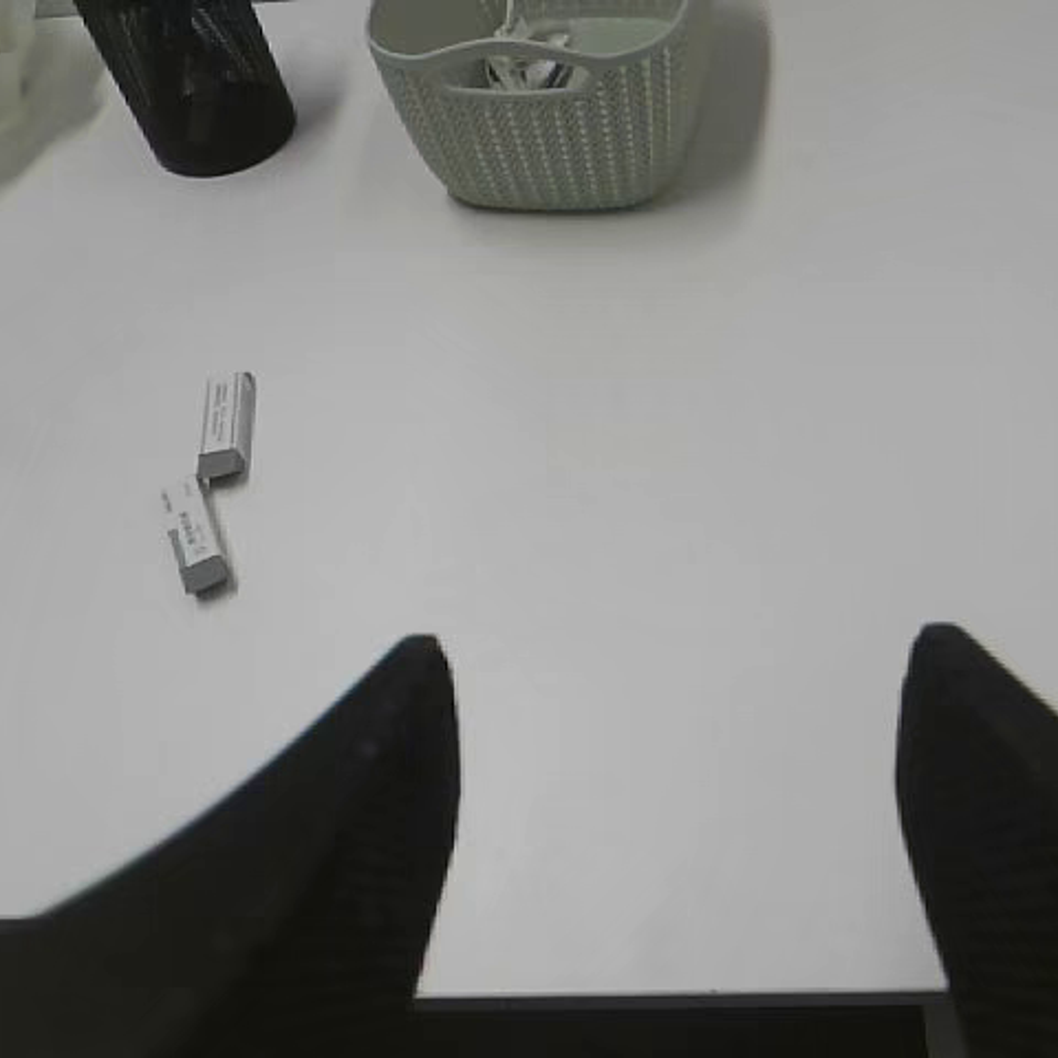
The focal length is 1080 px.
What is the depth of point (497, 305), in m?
0.496
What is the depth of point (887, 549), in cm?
39.6
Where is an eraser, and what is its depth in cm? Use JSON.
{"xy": [230, 406], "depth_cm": 45.5}
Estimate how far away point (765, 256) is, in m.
0.500
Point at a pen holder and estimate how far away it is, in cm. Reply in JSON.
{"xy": [195, 71], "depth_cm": 54.5}
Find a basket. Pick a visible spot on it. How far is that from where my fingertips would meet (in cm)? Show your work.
Where the fingertips would meet: pixel (681, 715), depth ≈ 12.1 cm
Basket: pixel (596, 142), depth ≈ 49.0 cm
Forward = object depth - fingertip depth = 49.0 - 12.1 = 36.9 cm
Right of the fingertips ≈ -4.2 cm
Down from the fingertips ≈ -18.2 cm
Total distance = √(forward² + right² + down²) = √(36.9² + (-4.2)² + (-18.2)²) = 41.4 cm
